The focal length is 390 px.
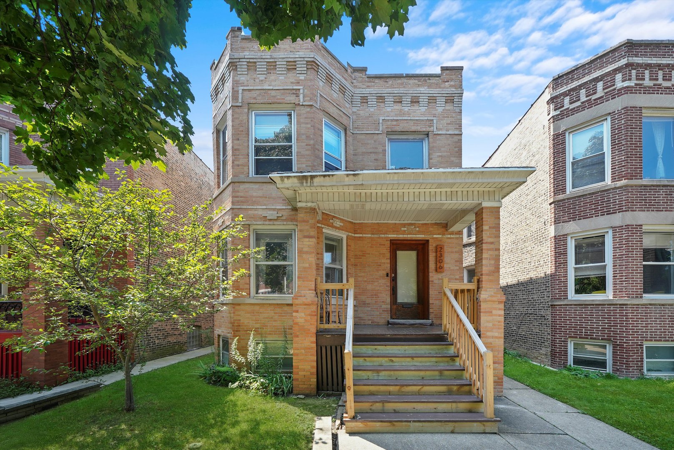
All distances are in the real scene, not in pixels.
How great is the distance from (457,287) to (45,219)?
7057mm

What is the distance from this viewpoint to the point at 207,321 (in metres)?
15.8

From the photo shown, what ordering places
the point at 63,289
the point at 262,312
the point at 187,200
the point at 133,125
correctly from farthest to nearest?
the point at 187,200 → the point at 262,312 → the point at 63,289 → the point at 133,125

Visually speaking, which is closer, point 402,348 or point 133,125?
point 133,125

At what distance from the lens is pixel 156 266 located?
6453mm

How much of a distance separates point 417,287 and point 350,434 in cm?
530

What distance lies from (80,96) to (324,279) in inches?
242

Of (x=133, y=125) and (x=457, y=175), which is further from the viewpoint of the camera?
(x=457, y=175)

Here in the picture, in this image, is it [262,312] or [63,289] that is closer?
[63,289]

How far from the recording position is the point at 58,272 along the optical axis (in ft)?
20.9

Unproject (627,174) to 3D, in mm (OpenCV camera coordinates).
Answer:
(6910, -1203, 9359)

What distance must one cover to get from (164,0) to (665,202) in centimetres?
1097

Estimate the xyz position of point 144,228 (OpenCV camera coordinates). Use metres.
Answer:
(-3.22, 0.05, 6.58)

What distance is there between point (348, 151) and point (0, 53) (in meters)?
7.79

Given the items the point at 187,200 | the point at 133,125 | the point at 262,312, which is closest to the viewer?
the point at 133,125

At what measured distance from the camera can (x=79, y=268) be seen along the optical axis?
636 cm

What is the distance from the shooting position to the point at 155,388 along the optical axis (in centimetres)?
808

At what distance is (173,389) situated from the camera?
7902 millimetres

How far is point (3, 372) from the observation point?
27.9 ft

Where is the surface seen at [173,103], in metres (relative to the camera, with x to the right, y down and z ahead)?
(-1.85, -1.37, 4.46)

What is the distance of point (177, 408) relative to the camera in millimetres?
6676

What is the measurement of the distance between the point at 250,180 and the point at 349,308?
13.4 feet

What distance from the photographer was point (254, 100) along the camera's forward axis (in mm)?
9430
